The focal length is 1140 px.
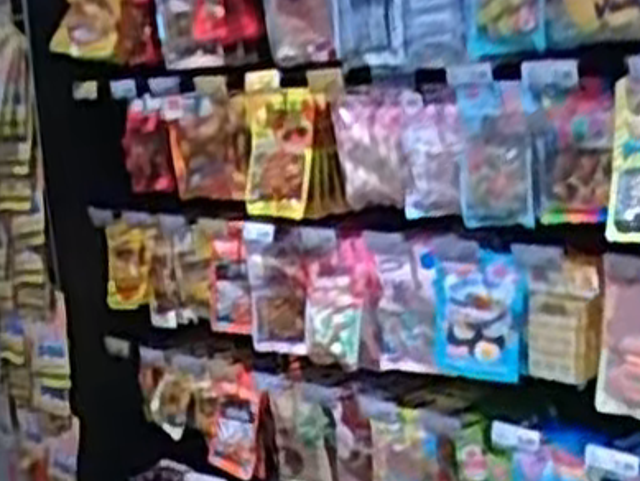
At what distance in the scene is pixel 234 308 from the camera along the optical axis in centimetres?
258.7

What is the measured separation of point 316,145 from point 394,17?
0.316 metres

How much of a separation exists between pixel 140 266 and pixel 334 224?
71.2 centimetres

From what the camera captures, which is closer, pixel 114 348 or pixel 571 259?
pixel 571 259

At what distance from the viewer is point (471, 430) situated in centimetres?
221.4

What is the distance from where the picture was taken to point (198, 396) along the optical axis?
8.983ft

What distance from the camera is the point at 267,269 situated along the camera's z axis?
244.7 cm

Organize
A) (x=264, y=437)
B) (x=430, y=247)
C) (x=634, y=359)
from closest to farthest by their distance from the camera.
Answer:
(x=634, y=359) → (x=430, y=247) → (x=264, y=437)

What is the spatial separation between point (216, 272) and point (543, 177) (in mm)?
917

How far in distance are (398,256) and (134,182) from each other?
2.582ft

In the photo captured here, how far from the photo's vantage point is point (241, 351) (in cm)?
264.0

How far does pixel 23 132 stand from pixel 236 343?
726 mm

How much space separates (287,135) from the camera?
229.7 centimetres

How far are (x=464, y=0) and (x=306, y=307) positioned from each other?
2.345 feet

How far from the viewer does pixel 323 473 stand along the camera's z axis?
2591 mm

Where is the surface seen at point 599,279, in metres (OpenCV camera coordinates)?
(0.462, 0.064, 1.924)

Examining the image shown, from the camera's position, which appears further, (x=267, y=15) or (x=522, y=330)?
(x=267, y=15)

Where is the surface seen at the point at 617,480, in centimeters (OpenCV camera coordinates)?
(51.0, 41.1, 199.5)

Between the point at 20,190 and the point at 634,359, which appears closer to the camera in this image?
the point at 634,359

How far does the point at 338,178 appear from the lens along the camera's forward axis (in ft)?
7.661

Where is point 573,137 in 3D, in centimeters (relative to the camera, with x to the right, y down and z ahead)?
(41.5, -16.8, 190.8)

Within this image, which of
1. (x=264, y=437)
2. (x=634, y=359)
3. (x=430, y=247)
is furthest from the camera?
(x=264, y=437)

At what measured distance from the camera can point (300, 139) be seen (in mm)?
2306
